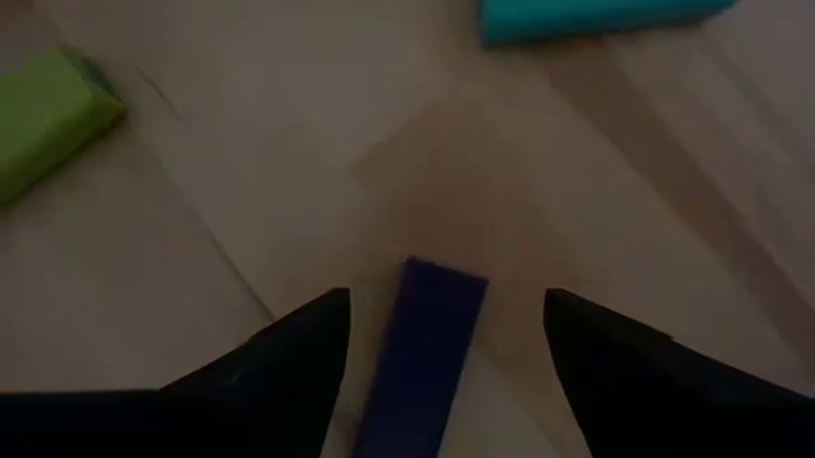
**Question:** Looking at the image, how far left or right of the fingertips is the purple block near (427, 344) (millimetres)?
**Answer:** 6 millimetres to the left

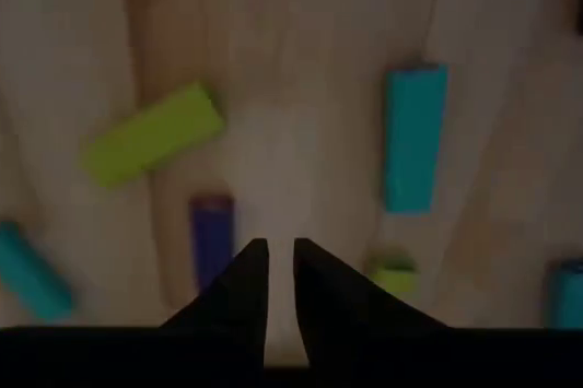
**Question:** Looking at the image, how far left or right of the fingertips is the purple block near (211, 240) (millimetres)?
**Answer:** 32 millimetres to the left

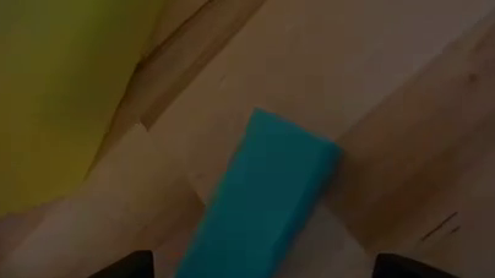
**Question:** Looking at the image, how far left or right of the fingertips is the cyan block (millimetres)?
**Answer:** 6 millimetres to the left

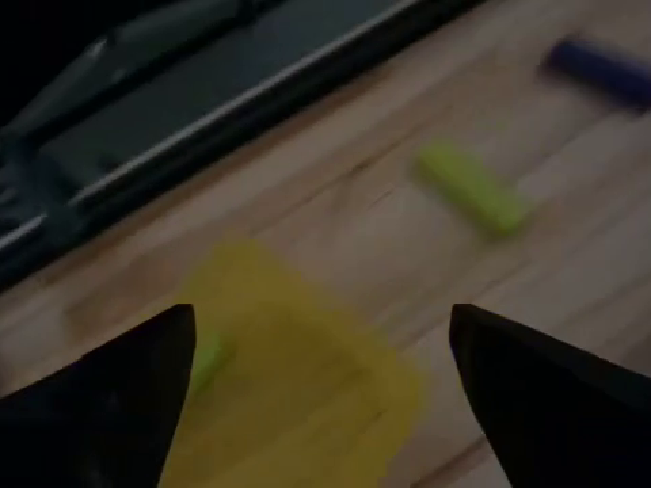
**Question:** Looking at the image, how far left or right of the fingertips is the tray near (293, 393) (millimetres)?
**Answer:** 4 millimetres to the left

